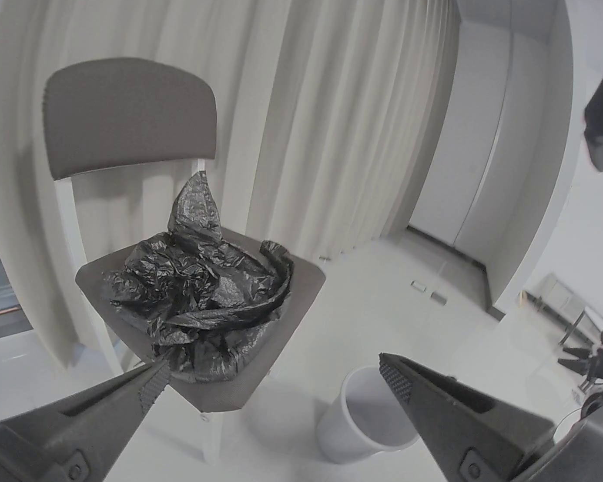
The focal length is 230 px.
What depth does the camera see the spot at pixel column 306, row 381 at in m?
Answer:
0.727 metres.
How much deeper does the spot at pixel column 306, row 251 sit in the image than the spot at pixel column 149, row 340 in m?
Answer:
1.072 metres.
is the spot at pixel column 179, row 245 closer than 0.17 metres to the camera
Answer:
No.
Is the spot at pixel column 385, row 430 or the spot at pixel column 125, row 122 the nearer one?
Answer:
The spot at pixel column 125, row 122.
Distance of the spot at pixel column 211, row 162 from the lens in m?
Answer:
0.578 metres.
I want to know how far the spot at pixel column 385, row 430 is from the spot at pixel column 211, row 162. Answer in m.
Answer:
0.878 metres.
